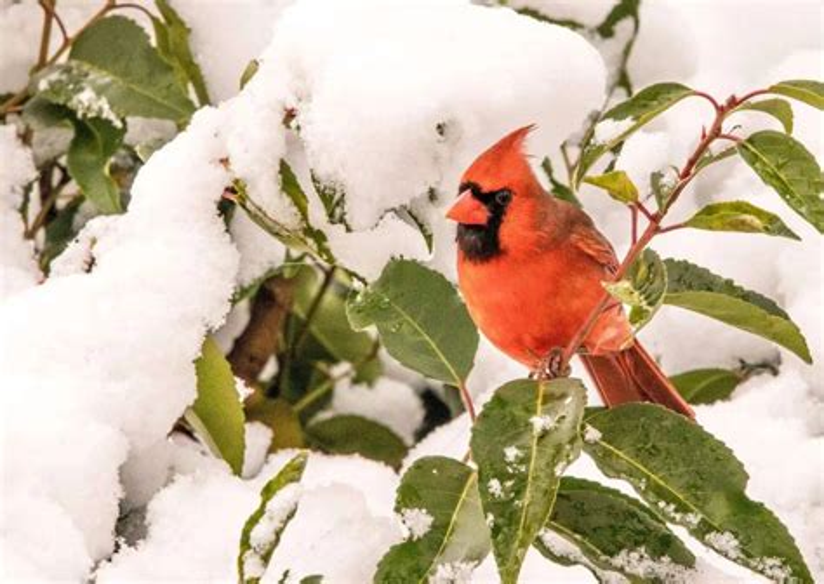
Q1. What's the z-distance of the cardinal from the camera?
A1. The cardinal sits about 986 millimeters away.

Q2. What's the z-distance of the green leaf at 117,75 from the camera?
A2. The green leaf at 117,75 sits about 1134 millimeters away.

Q3. What's the z-distance of the branch at 654,221 from the camera?
A3. The branch at 654,221 sits about 852 millimeters away.

Q4. What's the z-distance of pixel 529,341 from the camera?
A4. Pixel 529,341 sits about 974 millimeters away.

Q5. What's the z-distance of pixel 605,451 from the camera?
A5. Pixel 605,451 sits about 893 millimeters away.

